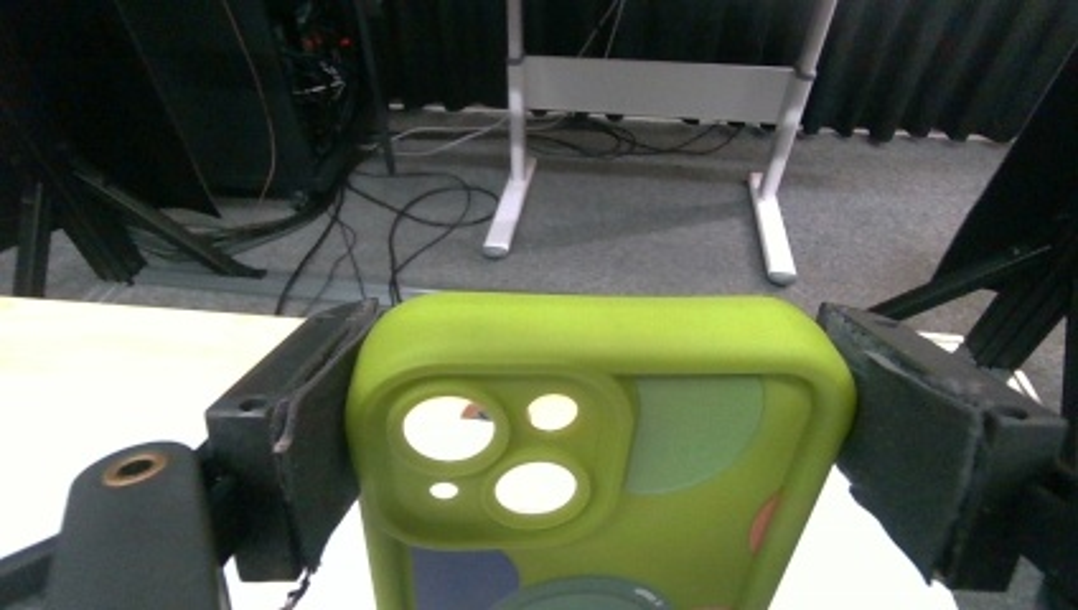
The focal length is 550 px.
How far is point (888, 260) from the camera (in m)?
1.500
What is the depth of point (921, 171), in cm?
181.8
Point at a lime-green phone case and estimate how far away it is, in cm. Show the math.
Pixel: (596, 438)
Endpoints: (352, 451), (835, 451)
Size in pixels = 835 - 352 = 483 px
Actual size ~ 7.0 cm
Distance = focal length * actual size / size in pixels = 550 * 7.0 / 483 = 8.0 cm
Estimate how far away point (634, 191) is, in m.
1.728
